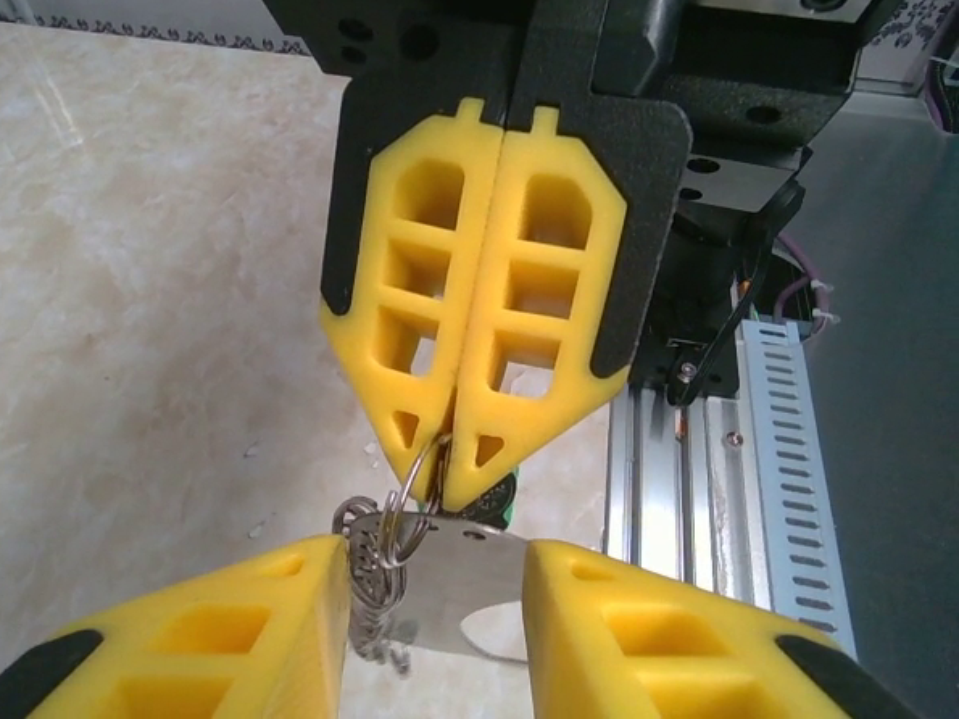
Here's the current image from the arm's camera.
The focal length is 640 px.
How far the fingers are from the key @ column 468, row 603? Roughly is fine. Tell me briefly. Around 42 millimetres, I'd say.
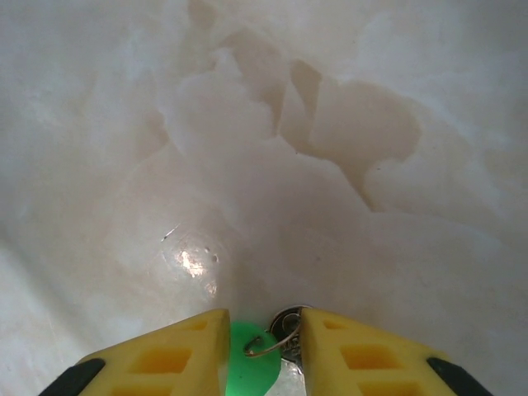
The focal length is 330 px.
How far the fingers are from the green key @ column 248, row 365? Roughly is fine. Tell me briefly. Around 13 millimetres, I'd say.
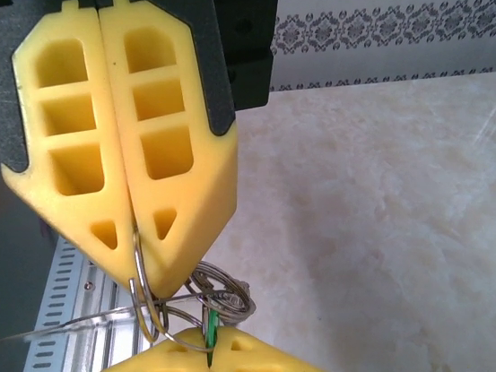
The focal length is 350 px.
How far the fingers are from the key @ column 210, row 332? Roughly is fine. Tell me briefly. Around 11 millimetres, I'd say.
